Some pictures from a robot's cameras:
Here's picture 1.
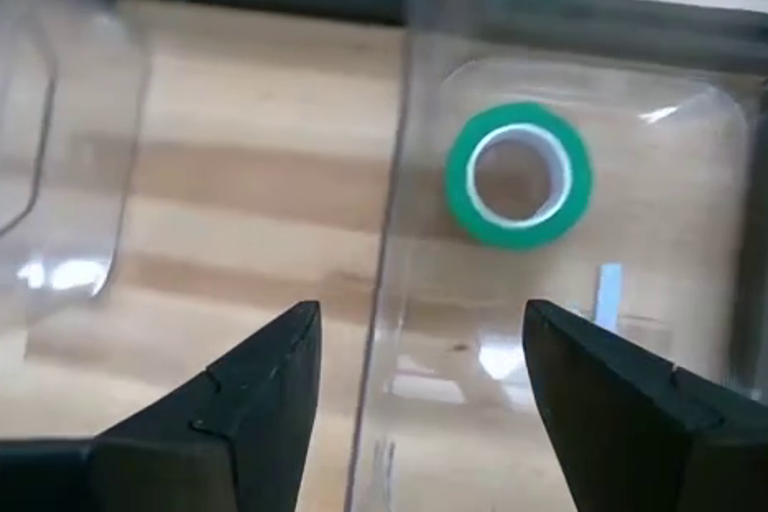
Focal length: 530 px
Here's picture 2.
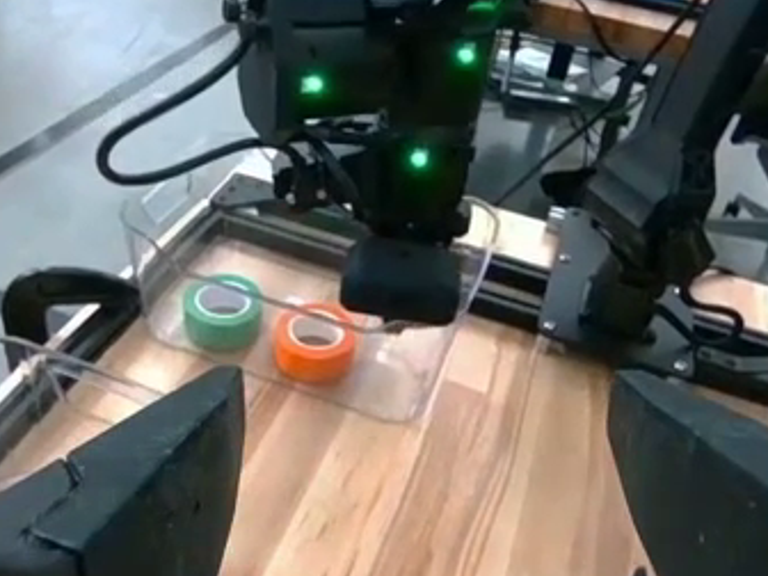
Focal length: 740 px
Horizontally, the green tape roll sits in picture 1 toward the right.
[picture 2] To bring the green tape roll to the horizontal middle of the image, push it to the right.
